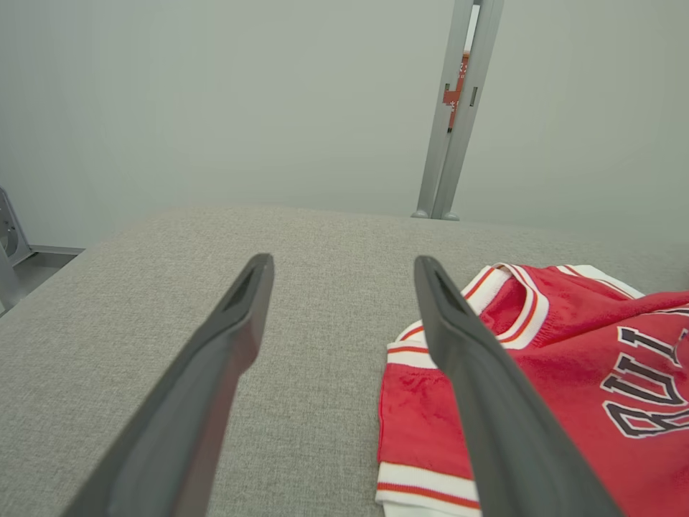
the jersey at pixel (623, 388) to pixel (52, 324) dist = 16.4in
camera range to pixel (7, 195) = 30.5in
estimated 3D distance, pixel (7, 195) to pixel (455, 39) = 41.2in
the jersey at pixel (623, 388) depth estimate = 9.1in
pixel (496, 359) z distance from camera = 2.9in
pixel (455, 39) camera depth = 24.0in
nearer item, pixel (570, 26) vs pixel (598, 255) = pixel (598, 255)
